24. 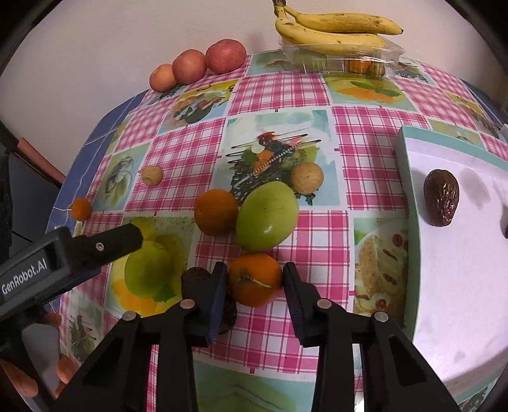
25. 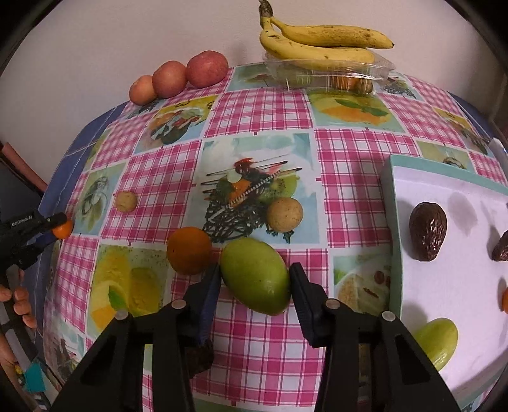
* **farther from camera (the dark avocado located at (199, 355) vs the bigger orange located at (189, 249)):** The bigger orange
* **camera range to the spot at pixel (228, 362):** 4 in
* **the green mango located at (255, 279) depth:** 4 in
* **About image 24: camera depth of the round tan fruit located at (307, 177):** 5 in
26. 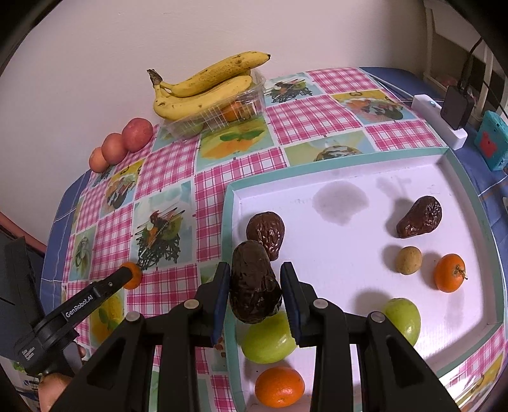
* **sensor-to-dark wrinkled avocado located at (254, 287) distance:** 4 in
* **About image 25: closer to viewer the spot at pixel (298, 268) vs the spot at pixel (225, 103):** The spot at pixel (298, 268)
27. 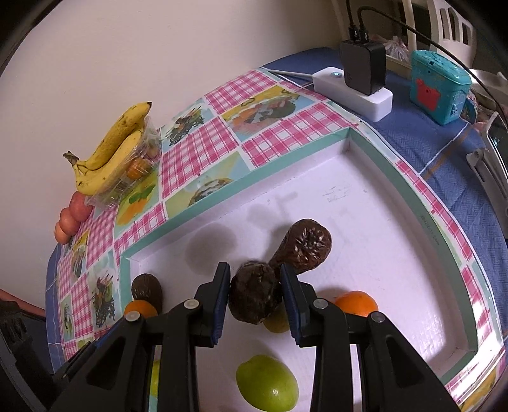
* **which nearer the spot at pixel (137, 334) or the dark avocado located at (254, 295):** The spot at pixel (137, 334)
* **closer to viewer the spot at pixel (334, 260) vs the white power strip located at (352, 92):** The spot at pixel (334, 260)
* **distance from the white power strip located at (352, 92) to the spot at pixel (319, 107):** 2 in
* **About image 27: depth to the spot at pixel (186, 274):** 7 in
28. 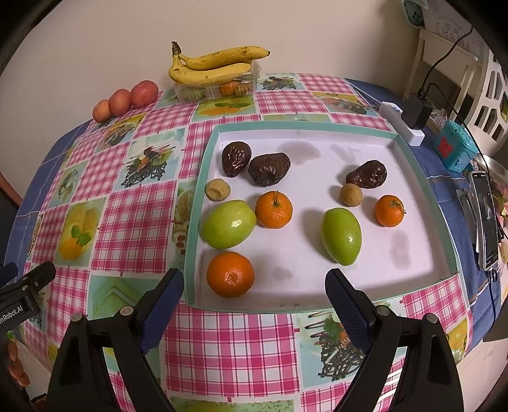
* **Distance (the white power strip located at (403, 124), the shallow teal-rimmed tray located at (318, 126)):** 8 in
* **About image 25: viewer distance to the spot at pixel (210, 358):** 4 in
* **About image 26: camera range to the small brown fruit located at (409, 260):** 5 in
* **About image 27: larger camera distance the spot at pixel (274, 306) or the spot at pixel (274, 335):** The spot at pixel (274, 335)
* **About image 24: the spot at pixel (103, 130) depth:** 16 in
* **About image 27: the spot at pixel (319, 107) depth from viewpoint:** 8 in
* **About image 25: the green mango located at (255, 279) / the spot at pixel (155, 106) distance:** 15 in
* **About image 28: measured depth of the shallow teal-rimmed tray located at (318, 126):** 10 in
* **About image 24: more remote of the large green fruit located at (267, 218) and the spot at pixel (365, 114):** The spot at pixel (365, 114)
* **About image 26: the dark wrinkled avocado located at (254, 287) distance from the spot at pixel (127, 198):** 12 in
